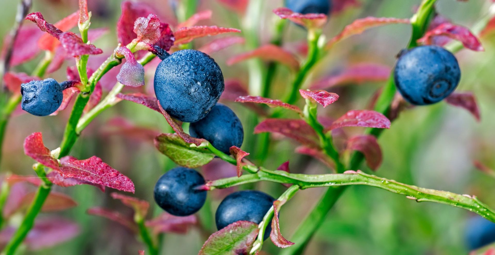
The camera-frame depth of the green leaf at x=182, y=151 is 81 millimeters.
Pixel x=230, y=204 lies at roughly 83 millimeters from the camera.
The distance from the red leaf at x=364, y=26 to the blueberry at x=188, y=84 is 31 millimeters.
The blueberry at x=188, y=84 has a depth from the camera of 75 millimeters.
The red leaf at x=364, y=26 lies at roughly 93 millimeters from the camera.
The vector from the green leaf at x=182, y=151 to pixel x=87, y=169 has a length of 11 millimeters.
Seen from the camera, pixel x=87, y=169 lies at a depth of 77 millimeters.
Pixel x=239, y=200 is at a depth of 82 millimeters.
